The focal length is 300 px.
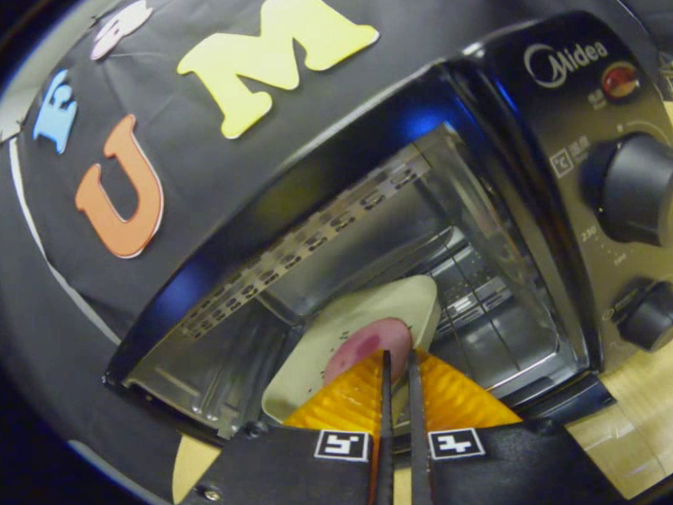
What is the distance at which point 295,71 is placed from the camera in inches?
16.54

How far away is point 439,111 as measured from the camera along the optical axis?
60 mm

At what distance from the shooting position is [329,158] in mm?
71

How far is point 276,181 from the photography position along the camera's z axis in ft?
0.247

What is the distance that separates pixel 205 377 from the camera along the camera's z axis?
0.203m

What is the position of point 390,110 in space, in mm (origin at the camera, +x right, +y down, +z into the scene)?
(12, -39, 62)

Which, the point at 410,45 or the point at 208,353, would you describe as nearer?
the point at 208,353

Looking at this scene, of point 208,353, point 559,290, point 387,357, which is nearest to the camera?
point 559,290

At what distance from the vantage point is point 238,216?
8.2cm

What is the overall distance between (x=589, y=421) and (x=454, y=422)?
11.3 cm

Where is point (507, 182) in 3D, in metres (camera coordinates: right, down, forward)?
(0.044, -0.021, 0.064)

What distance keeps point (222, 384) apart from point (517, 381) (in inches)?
8.76

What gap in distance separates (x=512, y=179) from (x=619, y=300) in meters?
0.073

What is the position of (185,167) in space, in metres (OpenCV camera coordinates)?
(-0.317, -0.186, 0.508)

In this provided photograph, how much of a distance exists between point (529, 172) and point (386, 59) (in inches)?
19.43

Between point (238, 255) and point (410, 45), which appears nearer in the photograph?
point (238, 255)

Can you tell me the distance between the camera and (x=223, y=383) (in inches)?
8.42

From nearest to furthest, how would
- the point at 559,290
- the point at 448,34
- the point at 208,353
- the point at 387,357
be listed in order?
the point at 559,290
the point at 387,357
the point at 208,353
the point at 448,34

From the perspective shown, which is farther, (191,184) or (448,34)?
(191,184)

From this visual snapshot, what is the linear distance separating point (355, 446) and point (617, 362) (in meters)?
0.143

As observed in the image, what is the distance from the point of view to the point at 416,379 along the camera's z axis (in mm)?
105

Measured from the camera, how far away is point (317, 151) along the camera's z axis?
70mm

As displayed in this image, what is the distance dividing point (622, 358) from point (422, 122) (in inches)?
6.41
